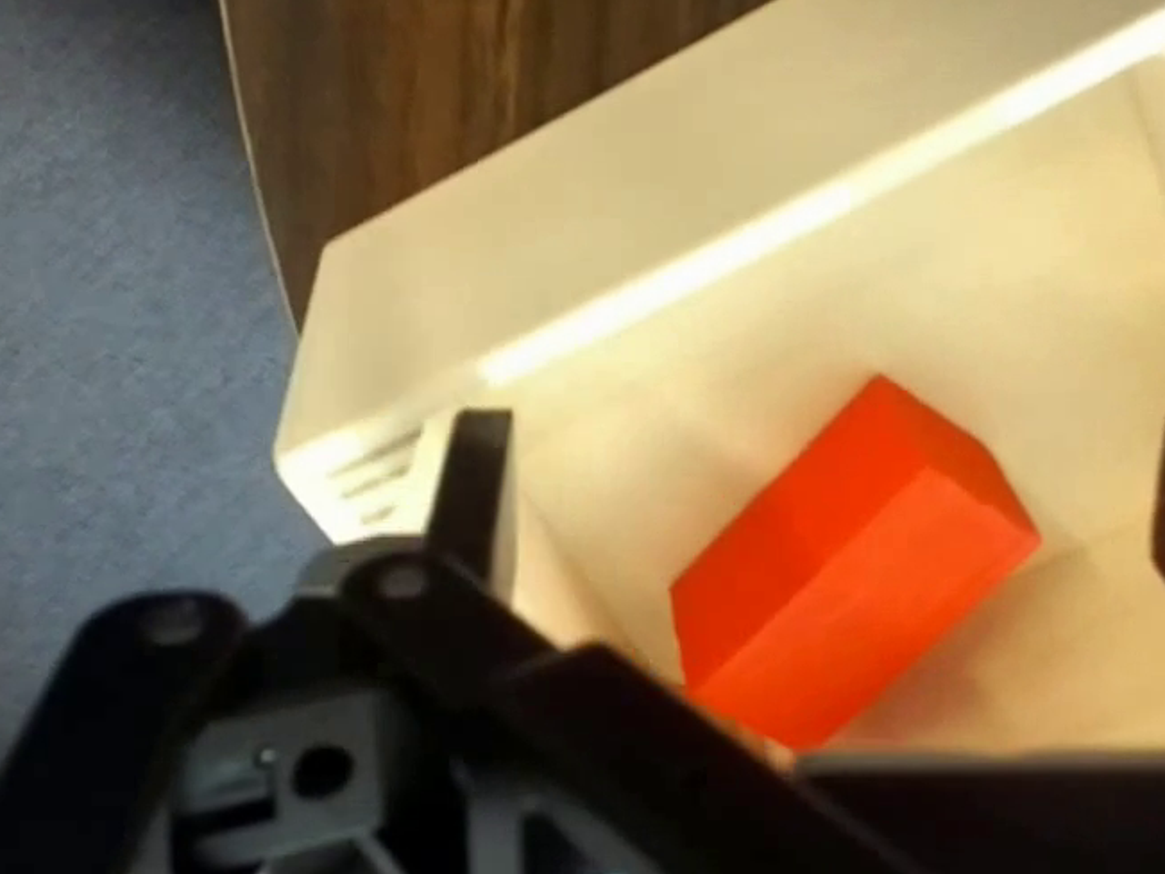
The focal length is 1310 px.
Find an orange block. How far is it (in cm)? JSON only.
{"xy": [874, 543], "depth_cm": 21.0}
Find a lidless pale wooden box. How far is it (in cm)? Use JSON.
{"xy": [986, 179], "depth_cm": 21.6}
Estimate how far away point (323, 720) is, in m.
0.112
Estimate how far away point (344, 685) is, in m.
0.112
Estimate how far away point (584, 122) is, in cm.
19.8
